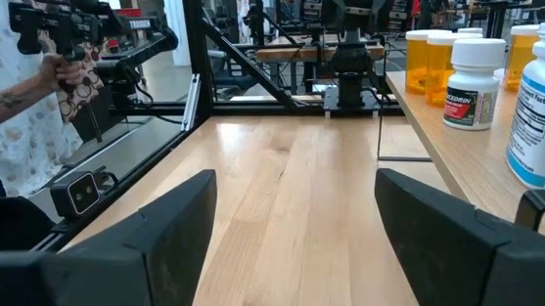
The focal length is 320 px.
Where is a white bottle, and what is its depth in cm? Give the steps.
Location: (476, 52)
Endpoints: (466, 129), (480, 38)
Size in pixels = sqrt((480 - 466)^2 + (129 - 38)^2) = 92 px
Actual size ≈ 6.9 cm
Depth = focal length * actual size / size in pixels = 320 * 6.9 / 92 = 24.0 cm
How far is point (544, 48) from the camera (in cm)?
15.6
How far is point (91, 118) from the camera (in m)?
3.03
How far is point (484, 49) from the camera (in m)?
0.23
